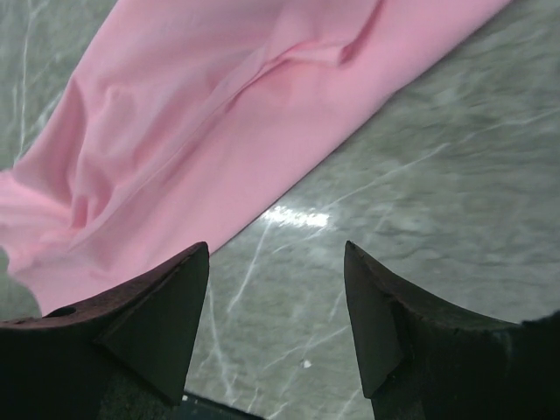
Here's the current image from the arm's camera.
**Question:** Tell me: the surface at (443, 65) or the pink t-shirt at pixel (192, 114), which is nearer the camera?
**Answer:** The surface at (443, 65)

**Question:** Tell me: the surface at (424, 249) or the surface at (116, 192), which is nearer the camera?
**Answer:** The surface at (424, 249)

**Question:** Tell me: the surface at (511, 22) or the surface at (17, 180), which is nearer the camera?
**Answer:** The surface at (511, 22)

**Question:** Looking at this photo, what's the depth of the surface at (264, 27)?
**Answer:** Roughly 24.2 centimetres

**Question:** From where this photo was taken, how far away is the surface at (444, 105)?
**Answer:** Roughly 21.6 centimetres

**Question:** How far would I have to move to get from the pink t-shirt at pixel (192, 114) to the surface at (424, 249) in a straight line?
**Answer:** Roughly 20.4 centimetres

